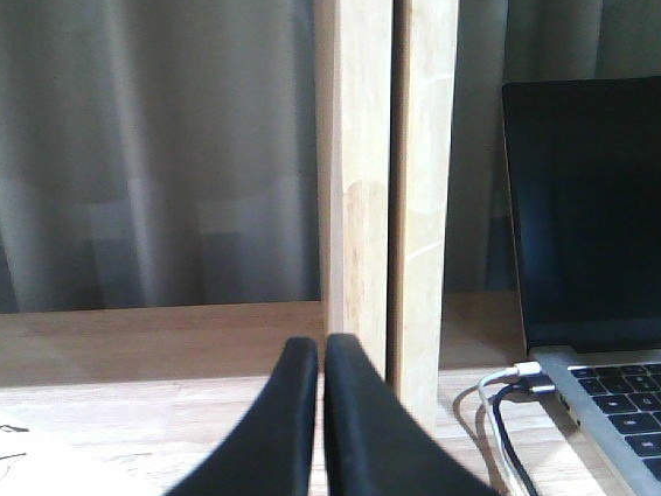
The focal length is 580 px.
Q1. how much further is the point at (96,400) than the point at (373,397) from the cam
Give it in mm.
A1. 333 mm, approximately.

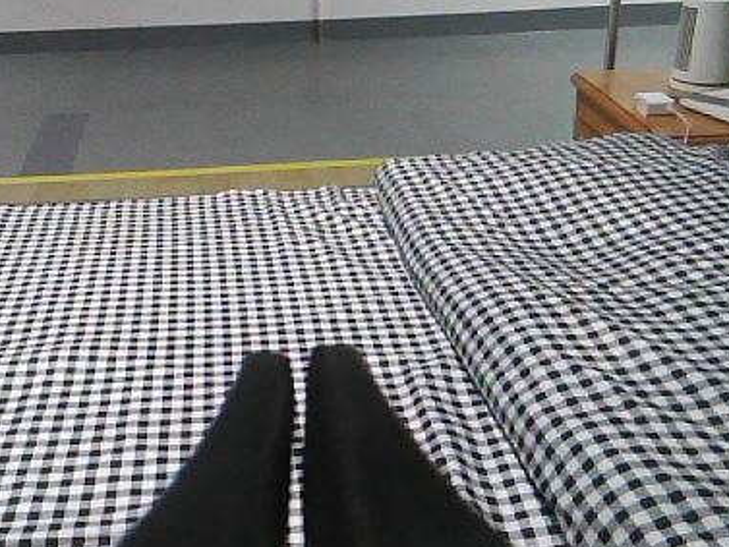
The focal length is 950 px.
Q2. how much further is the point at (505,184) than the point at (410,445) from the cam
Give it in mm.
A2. 1224 mm, approximately.

